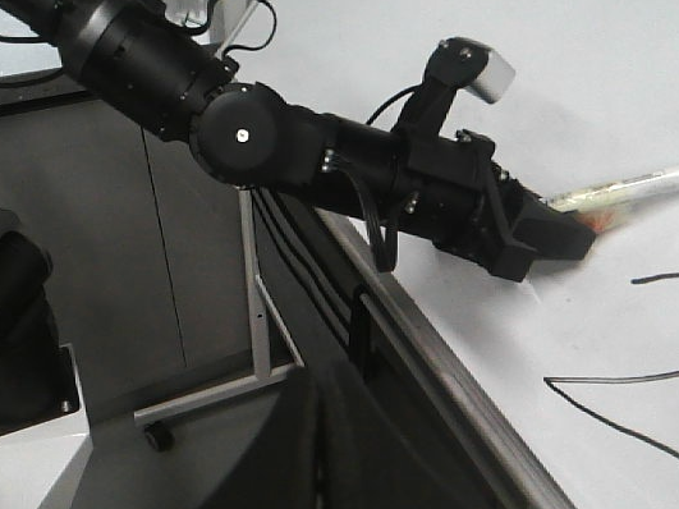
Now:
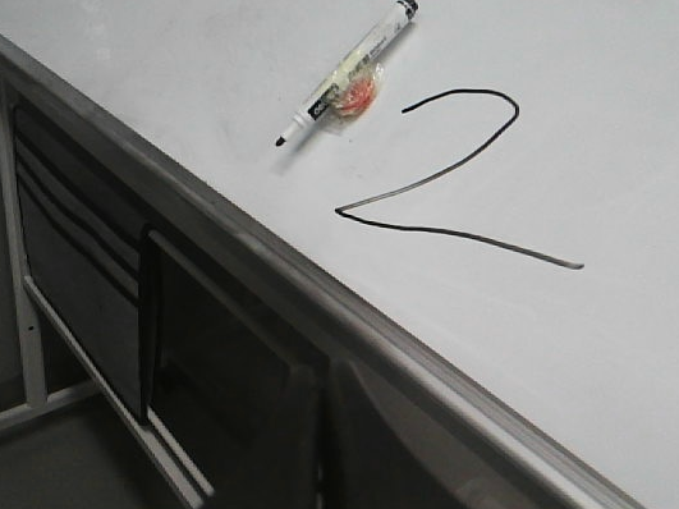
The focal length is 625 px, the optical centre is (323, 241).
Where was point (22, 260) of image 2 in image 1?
[254, 261]
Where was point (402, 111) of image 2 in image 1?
[631, 282]
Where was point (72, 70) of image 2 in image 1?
hidden
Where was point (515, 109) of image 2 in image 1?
out of view
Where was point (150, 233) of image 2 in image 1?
[362, 296]
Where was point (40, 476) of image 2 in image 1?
hidden
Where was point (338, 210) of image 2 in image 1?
[547, 379]
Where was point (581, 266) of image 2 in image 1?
out of view
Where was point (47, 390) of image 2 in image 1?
[272, 365]
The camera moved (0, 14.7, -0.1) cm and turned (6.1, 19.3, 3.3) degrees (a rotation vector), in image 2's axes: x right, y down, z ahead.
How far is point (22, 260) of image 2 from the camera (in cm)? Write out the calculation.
Match in image 1: (254, 261)
Lens distortion: small
Without the rotation = (254, 261) rotated by (-6.1, -19.3, -3.3) degrees = (25, 345)
Parallax in y = 345 − 260 = 85 px
Pixels from centre = 345 − 241 = 104 px
Depth = (focal length × move down − pixels from centre × move ahead) / parallax = (625 × 14.7 − 104 × (-0.1)) / 85 = (9187.5 − (-10.4)) / 85 = 9197.9 / 85 = 108.2 cm
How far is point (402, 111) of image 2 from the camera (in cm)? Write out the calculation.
Match in image 1: (631, 282)
Lens distortion: small
Without the rotation = (631, 282) rotated by (-6.1, -19.3, -3.3) degrees = (404, 332)
Parallax in y = 332 − 111 = 221 px
Pixels from centre = 332 − 241 = 91 px
Depth = (focal length × move down − pixels from centre × move ahead) / parallax = (625 × 14.7 − 91 × (-0.1)) / 221 = (9187.5 − (-9.1)) / 221 = 9196.6 / 221 = 41.6 cm
